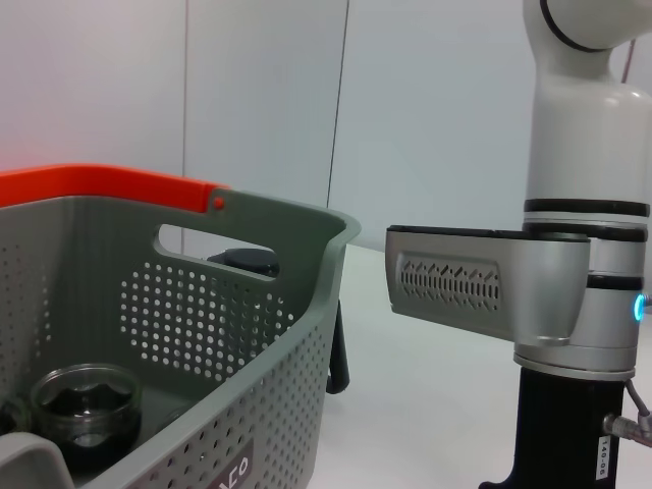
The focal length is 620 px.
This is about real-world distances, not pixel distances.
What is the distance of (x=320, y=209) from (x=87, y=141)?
0.221 metres

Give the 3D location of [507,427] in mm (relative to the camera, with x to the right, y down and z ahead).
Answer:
(162, 153, 537)

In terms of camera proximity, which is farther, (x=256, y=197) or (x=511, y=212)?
(x=511, y=212)

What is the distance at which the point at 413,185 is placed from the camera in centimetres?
93.8

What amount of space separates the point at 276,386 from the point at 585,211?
0.180 m

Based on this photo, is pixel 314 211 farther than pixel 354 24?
No

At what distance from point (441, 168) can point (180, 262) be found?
1.730 feet

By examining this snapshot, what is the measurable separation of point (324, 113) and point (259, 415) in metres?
0.680

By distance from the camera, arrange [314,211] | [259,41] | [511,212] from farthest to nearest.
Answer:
[511,212] → [259,41] → [314,211]

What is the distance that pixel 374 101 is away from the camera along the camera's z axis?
0.933 m

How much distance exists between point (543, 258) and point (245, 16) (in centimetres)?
50.1

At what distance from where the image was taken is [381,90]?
36.38 inches

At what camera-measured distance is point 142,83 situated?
22.07 inches

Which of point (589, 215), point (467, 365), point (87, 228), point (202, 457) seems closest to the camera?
point (202, 457)

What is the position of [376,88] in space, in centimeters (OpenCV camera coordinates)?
(8.5, -24.0, 92.6)

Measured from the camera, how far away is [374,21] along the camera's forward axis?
35.57 inches

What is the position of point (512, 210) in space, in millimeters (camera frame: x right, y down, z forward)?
(274, -55, 882)

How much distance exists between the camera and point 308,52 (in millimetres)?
832

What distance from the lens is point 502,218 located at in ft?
2.923

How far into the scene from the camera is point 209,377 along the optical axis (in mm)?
502

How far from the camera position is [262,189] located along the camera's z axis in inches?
31.65

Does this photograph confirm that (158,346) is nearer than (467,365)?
Yes

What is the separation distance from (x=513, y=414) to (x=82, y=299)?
15.16 inches
